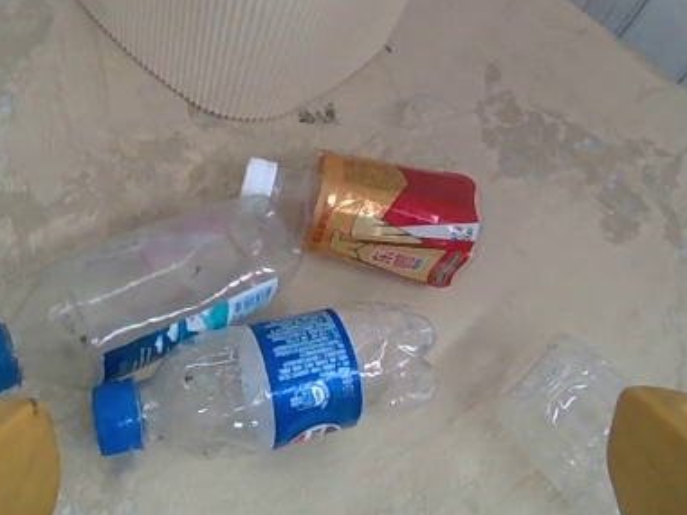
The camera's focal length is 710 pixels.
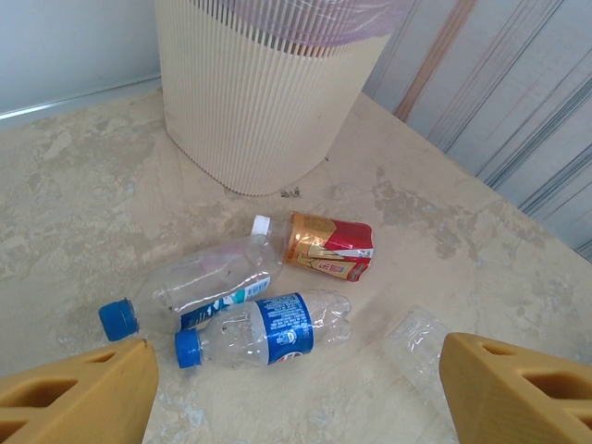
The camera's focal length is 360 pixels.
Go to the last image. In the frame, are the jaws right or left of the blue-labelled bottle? right
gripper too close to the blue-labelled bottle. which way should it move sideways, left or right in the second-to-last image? right
